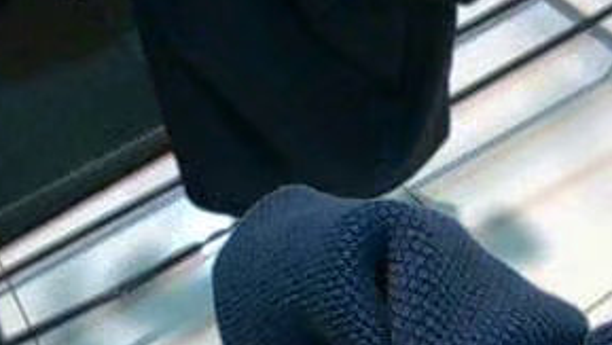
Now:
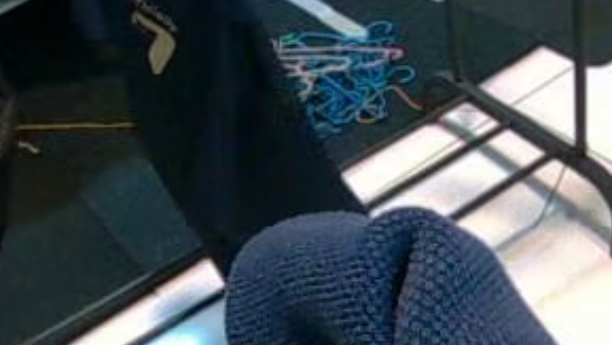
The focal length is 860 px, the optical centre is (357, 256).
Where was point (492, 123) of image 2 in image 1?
out of view
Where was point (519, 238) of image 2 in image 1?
[586, 92]
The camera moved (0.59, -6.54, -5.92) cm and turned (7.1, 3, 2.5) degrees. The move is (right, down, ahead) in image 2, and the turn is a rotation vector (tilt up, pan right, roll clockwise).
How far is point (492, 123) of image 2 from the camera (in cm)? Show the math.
Same point in image 1: out of view, so can't triangulate
Estimated depth ≈ 153.1 cm
